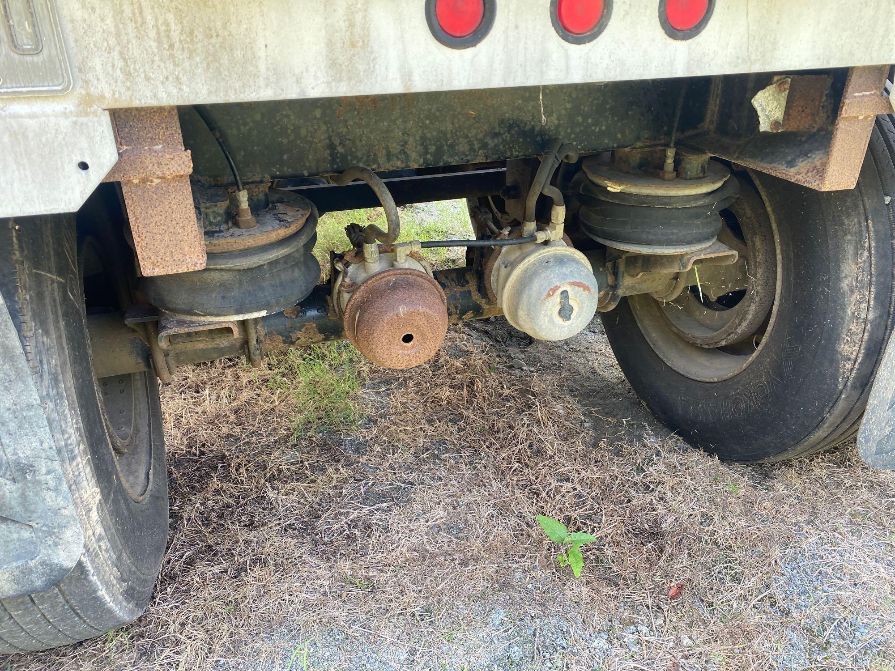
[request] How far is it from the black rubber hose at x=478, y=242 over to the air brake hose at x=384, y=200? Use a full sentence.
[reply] As the crow flies, the black rubber hose at x=478, y=242 to the air brake hose at x=384, y=200 is 22 cm.
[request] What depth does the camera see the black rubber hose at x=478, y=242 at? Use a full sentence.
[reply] From where the picture was taken, the black rubber hose at x=478, y=242 is about 174 cm away.
